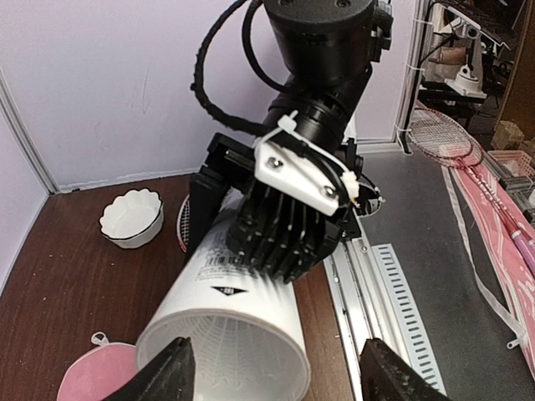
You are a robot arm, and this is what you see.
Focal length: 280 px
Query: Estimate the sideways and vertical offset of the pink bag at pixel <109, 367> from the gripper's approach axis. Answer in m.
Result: Left by 0.245 m; down by 0.255 m
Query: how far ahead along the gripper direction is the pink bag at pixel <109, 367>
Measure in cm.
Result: 13.0 cm
